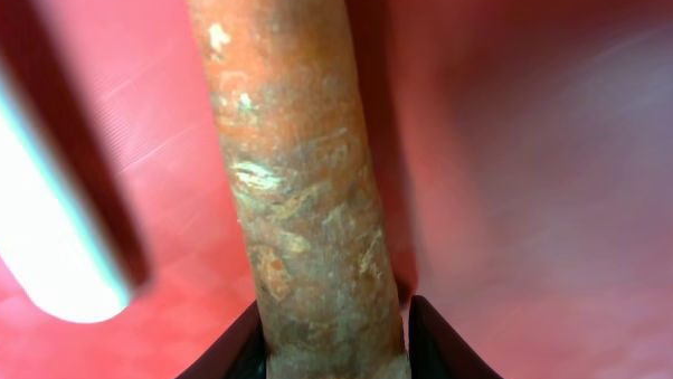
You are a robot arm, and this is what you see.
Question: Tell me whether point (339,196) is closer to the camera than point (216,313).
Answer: yes

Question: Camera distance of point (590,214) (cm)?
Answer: 8.5 centimeters

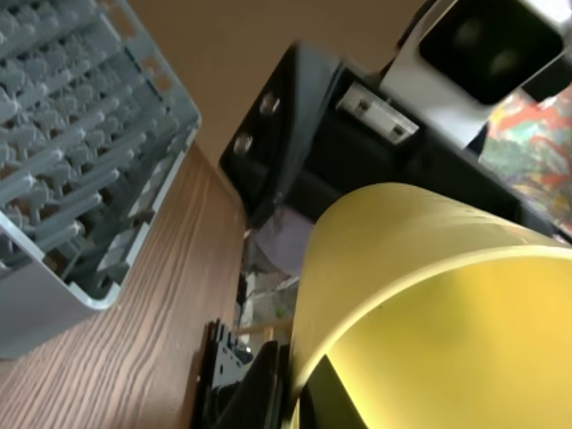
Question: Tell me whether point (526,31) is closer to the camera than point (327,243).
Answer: no

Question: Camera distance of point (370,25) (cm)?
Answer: 79.7 centimeters

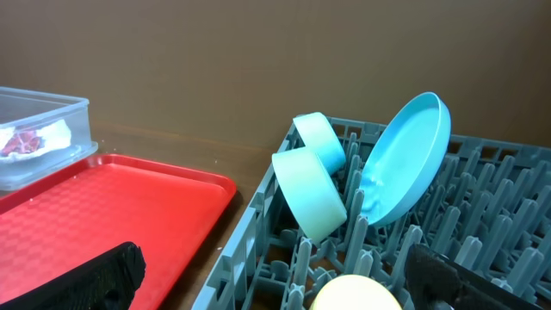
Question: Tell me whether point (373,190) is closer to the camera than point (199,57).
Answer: yes

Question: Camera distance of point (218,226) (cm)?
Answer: 39.5 centimeters

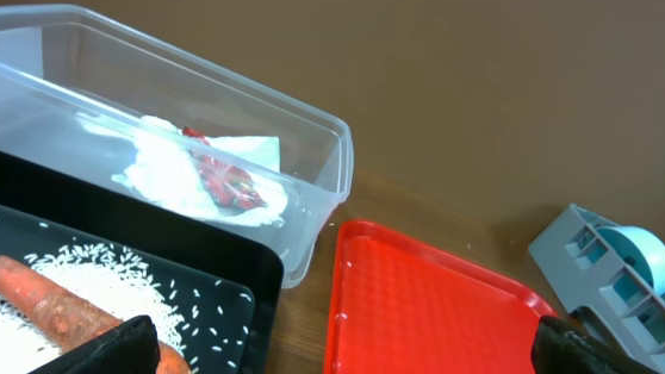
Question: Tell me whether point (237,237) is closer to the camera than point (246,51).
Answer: yes

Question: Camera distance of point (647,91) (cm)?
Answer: 53.9 centimeters

